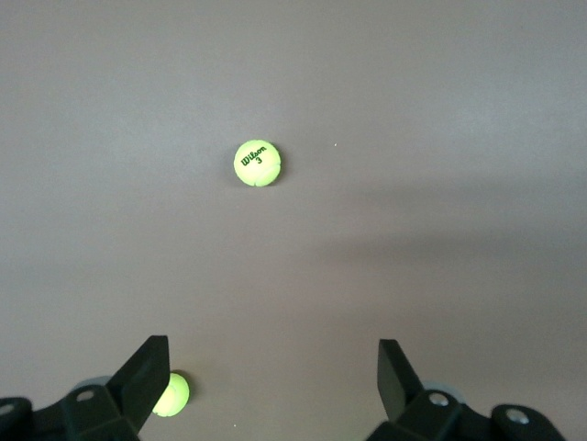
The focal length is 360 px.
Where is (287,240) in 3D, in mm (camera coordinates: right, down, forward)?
(-14, 26, 584)

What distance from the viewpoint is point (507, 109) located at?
21.43 inches

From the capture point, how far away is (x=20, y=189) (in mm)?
576

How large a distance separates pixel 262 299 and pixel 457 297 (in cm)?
32.9

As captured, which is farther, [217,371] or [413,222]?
[217,371]

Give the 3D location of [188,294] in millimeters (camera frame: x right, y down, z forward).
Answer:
(-183, 119, 603)

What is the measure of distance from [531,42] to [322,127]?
0.34m

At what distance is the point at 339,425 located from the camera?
2.110 ft

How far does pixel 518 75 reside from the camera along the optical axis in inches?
21.10

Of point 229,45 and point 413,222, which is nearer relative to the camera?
point 229,45

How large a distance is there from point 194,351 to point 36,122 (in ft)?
1.49

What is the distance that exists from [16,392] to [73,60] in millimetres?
588

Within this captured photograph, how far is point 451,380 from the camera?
0.62 meters

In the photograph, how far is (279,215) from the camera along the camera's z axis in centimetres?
57.8

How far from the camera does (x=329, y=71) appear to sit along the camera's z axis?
53.8cm

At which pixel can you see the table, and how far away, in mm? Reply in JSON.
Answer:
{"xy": [272, 368], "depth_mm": 625}

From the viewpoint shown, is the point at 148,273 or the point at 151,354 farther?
the point at 148,273

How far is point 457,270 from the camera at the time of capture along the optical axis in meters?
0.59
